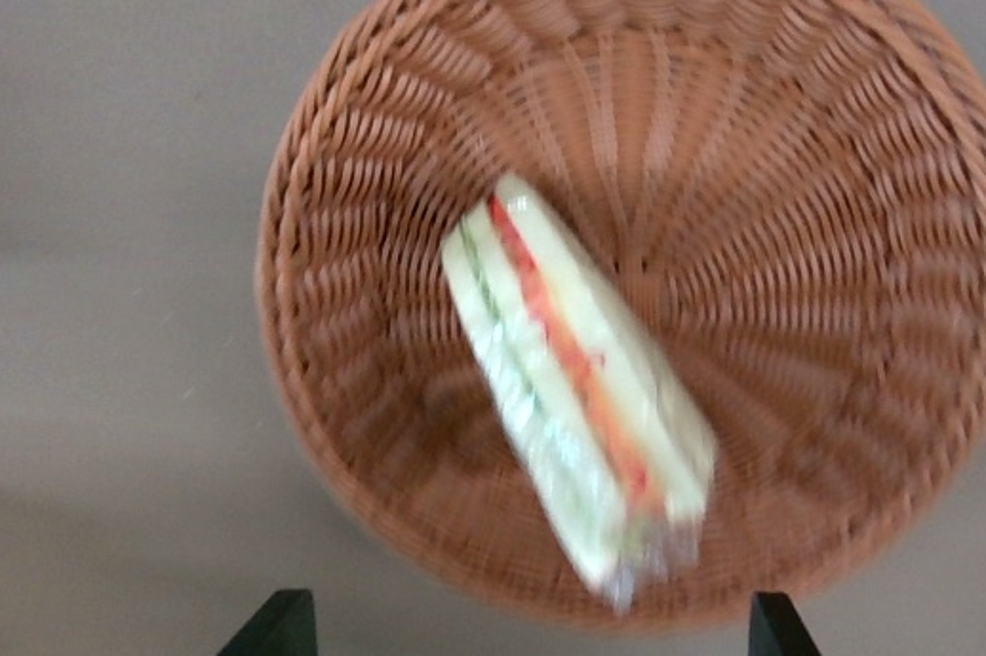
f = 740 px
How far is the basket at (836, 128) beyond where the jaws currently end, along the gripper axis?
Roughly 150 millimetres.

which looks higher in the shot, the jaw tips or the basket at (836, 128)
The basket at (836, 128) is higher in the shot.

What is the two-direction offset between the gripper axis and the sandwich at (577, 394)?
Shift 7 millimetres right and 27 millimetres up.

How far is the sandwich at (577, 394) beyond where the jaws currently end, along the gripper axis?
Roughly 93 millimetres.

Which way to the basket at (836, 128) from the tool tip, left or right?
Right, as far as I can tell.

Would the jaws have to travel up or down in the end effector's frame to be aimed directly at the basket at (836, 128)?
Go up.

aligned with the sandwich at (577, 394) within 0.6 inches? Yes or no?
No

